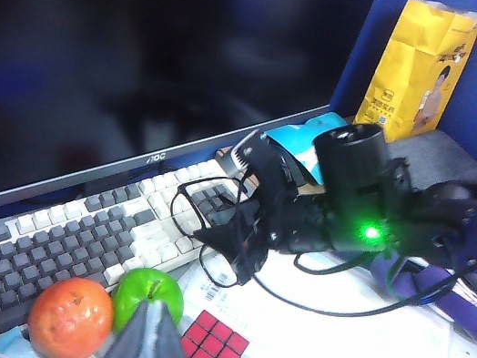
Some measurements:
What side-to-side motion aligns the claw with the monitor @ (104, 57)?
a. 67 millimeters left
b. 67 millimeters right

a

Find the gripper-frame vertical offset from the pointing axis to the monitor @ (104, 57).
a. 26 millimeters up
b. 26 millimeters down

b

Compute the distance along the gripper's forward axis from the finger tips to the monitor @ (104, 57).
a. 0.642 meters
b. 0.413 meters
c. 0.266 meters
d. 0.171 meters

c

